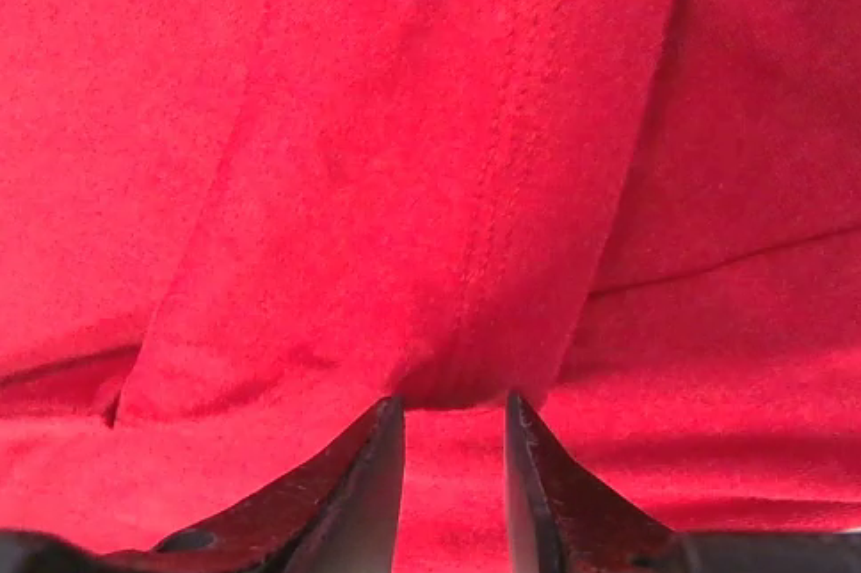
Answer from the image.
Q: Forward distance along the gripper's axis, fingertips to the red cloth seen at (x=678, y=171)? Reply in plain English.
A: 2.1cm or so.
Q: In this wrist-cam shot, is the red cloth seen at (x=678, y=171) right of the fingers?
A: Yep.
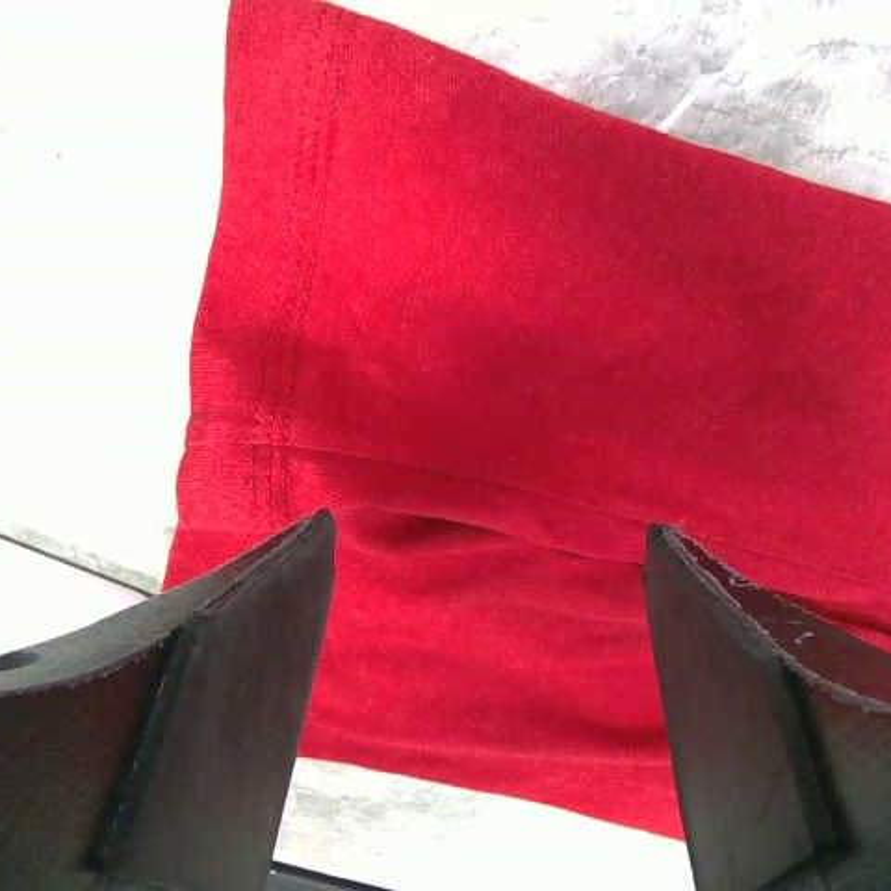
Q: Forward distance along the gripper's axis, fingertips to the red cloth seen at (x=513, y=325)? Reply in plain English.
A: 6.5cm or so.
